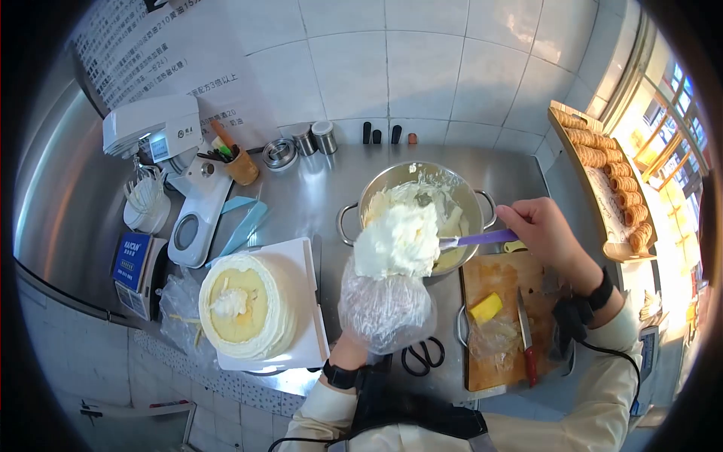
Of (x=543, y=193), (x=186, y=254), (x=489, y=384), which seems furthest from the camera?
(x=543, y=193)

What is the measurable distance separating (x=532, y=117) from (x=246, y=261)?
2.999 feet

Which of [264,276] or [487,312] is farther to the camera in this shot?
[487,312]

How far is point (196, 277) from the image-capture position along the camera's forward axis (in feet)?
1.960

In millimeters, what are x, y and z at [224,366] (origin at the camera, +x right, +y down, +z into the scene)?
(-313, 306, 374)

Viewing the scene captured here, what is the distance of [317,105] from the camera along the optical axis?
64.4 centimetres

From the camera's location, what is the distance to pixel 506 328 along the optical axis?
0.452 meters

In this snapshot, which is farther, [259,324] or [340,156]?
[340,156]

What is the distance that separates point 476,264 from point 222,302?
57.4 centimetres

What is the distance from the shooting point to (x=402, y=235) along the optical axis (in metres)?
0.218

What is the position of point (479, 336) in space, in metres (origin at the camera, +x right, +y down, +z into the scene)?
(0.268, 0.255, 0.453)

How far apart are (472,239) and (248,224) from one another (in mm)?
622

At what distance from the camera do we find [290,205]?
951 mm

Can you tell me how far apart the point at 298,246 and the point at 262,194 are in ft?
1.755

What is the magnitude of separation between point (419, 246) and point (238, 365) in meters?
0.457

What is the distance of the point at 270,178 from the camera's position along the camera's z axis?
0.831 meters

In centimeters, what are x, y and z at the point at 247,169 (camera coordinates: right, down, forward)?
(-40.1, -19.8, 69.7)

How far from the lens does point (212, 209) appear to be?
0.675 meters

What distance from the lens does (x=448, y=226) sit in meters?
0.538

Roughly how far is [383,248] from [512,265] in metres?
0.499

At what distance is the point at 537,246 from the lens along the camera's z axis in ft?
0.700

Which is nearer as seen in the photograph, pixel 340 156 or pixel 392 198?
pixel 392 198

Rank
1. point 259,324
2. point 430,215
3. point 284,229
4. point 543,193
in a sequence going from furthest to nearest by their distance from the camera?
point 284,229 > point 543,193 > point 259,324 > point 430,215
